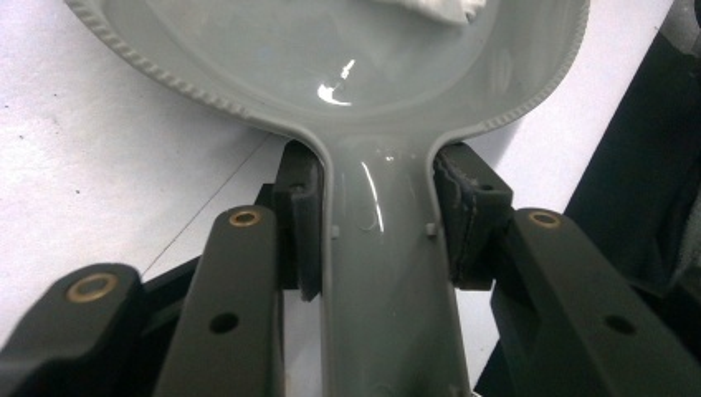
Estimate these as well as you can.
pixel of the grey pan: column 348, row 57
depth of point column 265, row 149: 11.8 cm
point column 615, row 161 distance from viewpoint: 22.4 cm
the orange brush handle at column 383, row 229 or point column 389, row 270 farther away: no orange brush handle visible
